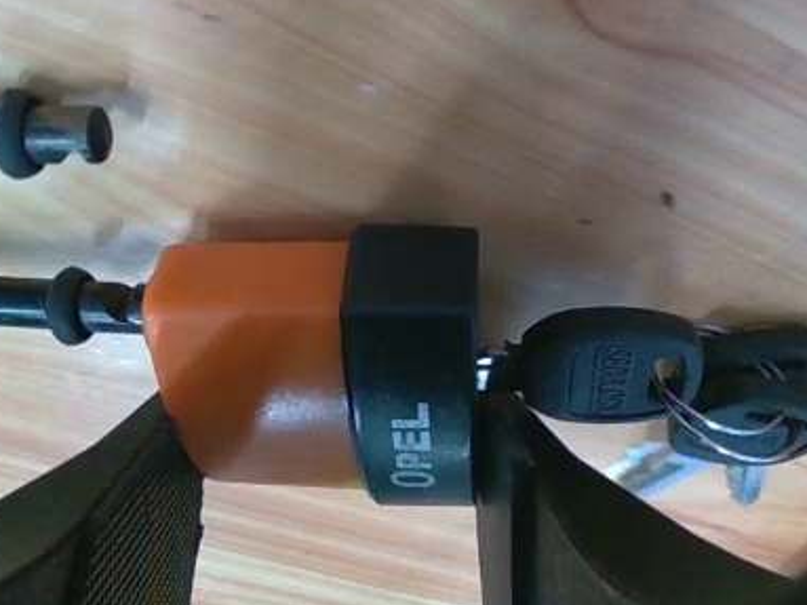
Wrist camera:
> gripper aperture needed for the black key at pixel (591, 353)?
1.7cm
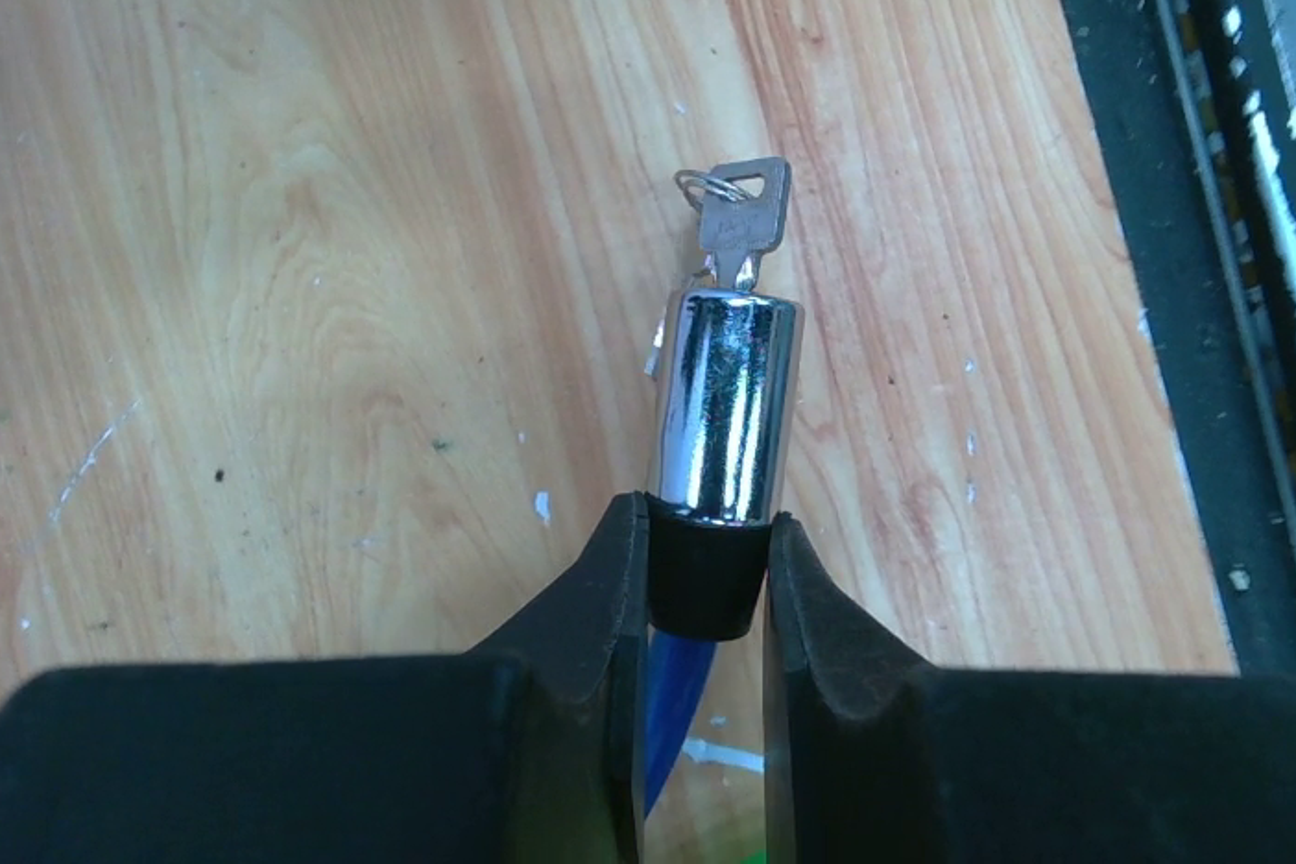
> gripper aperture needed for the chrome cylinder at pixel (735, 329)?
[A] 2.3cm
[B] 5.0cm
A
